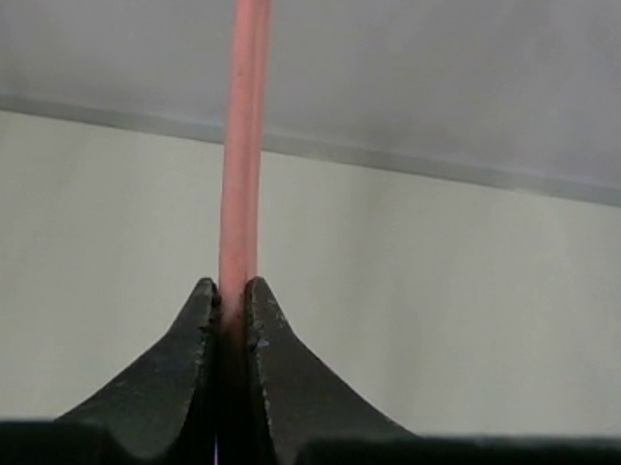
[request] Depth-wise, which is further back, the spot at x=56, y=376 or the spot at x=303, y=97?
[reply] spot at x=303, y=97
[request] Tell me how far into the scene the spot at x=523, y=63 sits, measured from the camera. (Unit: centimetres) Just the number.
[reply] 66.5
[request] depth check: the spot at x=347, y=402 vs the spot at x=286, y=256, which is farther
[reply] spot at x=286, y=256
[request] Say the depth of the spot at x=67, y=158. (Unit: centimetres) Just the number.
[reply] 78.0
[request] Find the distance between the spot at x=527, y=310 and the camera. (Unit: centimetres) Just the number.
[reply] 70.1
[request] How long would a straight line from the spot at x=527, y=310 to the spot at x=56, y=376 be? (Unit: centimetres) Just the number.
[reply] 46.2
